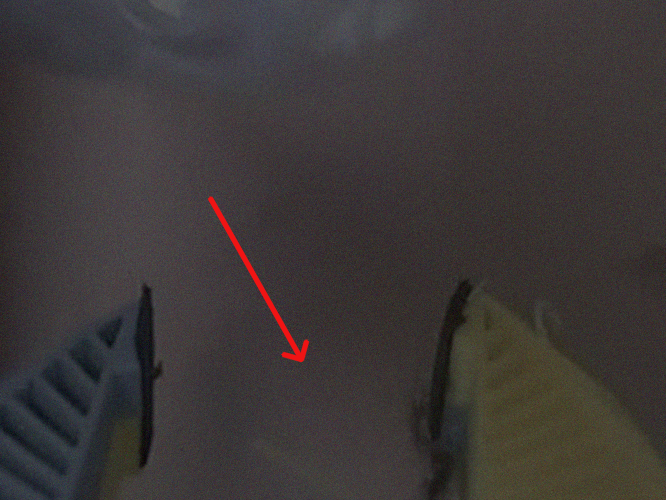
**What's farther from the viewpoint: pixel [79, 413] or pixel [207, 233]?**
pixel [207, 233]

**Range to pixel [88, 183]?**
roughly 0.149 m

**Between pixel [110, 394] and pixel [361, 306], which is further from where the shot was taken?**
pixel [361, 306]

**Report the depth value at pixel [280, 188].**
roughly 0.150 m

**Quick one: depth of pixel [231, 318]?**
roughly 0.153 m

